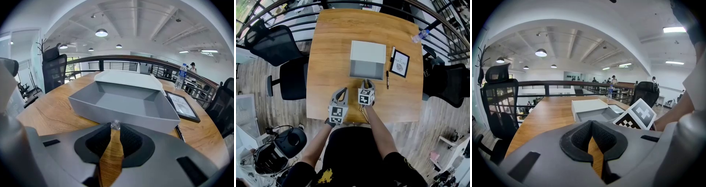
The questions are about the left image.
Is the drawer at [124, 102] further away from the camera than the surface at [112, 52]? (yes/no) No
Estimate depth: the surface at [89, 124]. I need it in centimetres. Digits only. 13
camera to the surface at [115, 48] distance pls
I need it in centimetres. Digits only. 492
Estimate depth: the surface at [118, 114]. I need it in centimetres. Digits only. 11
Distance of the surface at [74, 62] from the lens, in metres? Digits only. 0.93
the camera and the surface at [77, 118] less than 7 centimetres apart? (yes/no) No
